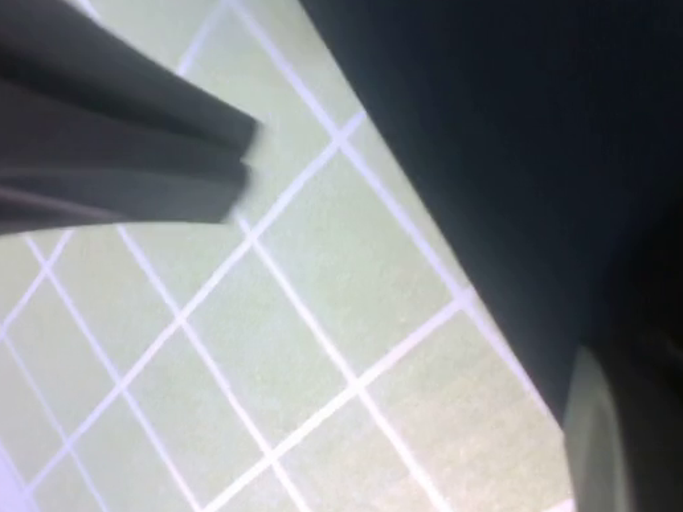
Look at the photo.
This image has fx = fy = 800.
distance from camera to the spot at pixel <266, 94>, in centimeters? 20.2 centimeters.
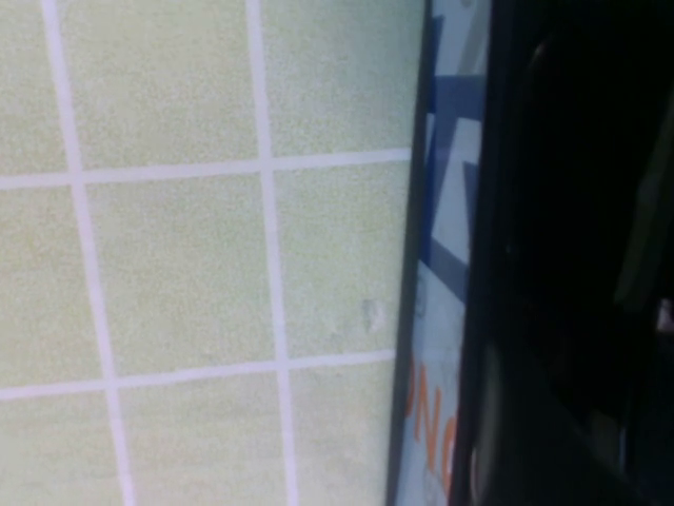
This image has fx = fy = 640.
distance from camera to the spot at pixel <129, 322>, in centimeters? 14.4 centimeters.
